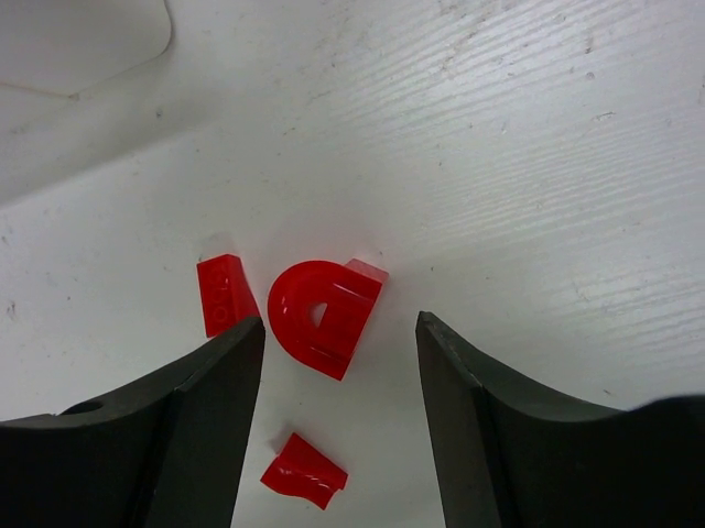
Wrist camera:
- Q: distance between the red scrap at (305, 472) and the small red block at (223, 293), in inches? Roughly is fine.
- They're about 3 inches apart.
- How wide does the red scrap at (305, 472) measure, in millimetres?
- It measures about 21 millimetres.
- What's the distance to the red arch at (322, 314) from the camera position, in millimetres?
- Roughly 180 millimetres.
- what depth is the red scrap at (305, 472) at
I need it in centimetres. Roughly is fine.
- About 19 centimetres.
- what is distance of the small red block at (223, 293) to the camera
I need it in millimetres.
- About 178 millimetres from the camera.
